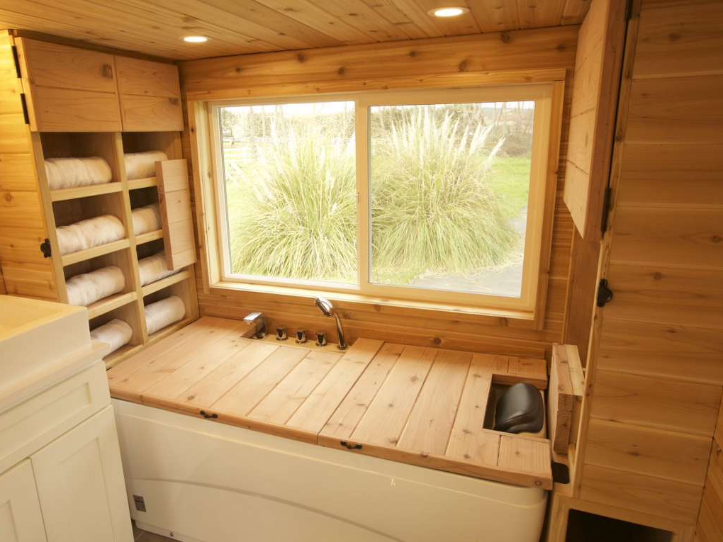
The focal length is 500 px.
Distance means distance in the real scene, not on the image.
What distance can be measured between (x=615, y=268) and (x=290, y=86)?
1.68 m

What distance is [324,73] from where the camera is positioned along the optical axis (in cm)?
230

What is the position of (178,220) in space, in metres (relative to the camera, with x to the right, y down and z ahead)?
(-0.96, -0.26, 2.57)

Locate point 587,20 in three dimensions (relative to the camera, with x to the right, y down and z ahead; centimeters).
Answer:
(73, -81, 165)

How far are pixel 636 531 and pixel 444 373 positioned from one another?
3.10 ft

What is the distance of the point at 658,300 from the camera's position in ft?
4.32

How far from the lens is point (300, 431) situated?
1.77 m

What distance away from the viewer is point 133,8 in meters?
1.49

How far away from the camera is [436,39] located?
2099 millimetres

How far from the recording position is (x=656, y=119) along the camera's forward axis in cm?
121

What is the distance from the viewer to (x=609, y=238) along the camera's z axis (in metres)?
1.30

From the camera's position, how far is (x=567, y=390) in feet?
5.35

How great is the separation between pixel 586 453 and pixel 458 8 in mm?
1441

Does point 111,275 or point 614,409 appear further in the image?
point 111,275

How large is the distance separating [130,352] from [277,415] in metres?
0.96

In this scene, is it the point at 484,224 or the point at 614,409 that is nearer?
the point at 614,409

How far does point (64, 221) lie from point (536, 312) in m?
2.18

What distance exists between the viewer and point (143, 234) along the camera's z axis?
2440 millimetres

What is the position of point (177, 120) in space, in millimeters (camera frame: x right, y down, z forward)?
(-953, -777, 2534)

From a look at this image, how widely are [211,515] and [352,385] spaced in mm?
794

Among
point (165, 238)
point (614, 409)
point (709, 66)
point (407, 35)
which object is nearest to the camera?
point (709, 66)

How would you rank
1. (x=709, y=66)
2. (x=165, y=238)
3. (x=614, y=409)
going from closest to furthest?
(x=709, y=66), (x=614, y=409), (x=165, y=238)

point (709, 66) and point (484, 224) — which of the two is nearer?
point (709, 66)
